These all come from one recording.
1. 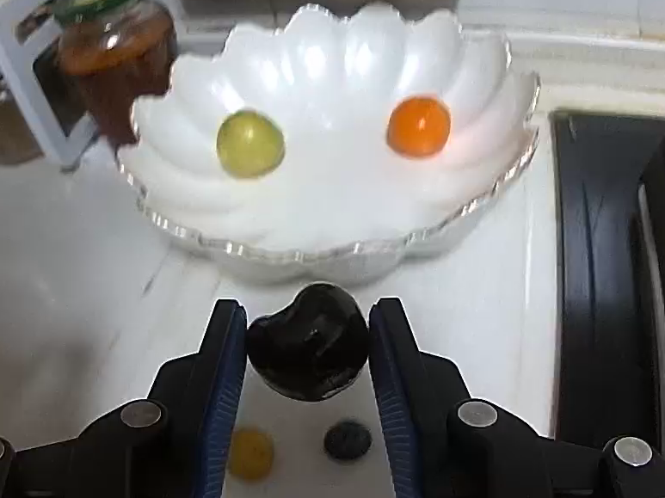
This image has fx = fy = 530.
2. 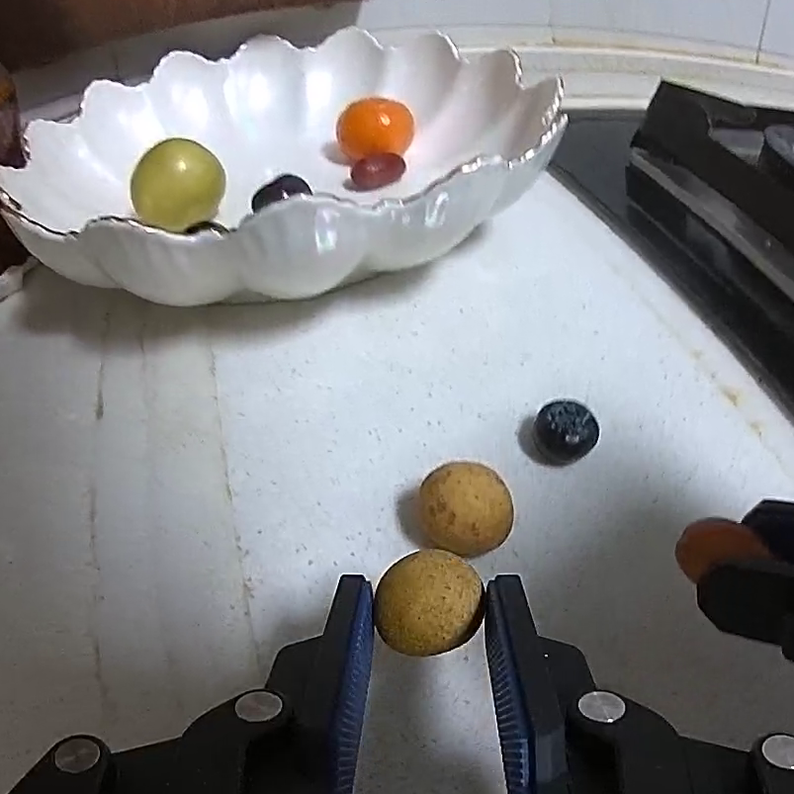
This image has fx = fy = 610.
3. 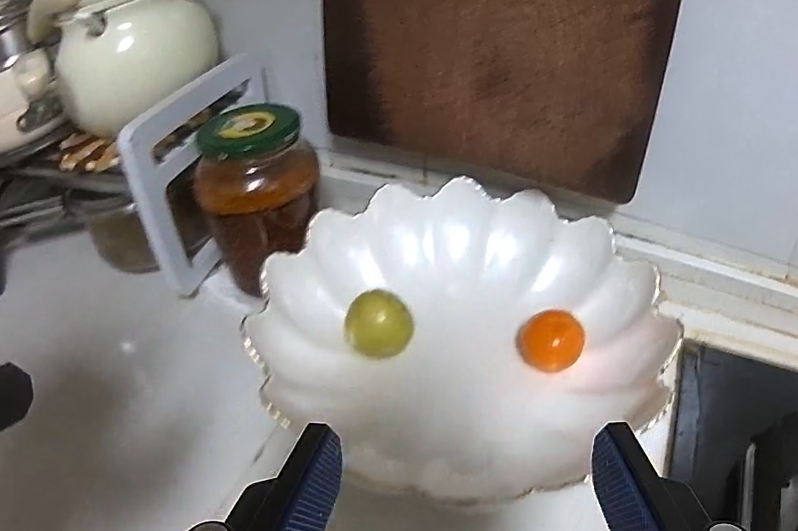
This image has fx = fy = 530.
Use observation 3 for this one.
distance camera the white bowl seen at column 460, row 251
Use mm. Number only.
438
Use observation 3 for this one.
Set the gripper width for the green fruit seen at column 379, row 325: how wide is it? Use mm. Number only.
47
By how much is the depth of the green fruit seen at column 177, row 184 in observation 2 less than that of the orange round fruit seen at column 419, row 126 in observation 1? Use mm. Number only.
108
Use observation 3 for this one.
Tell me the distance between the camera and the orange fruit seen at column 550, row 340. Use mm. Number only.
353
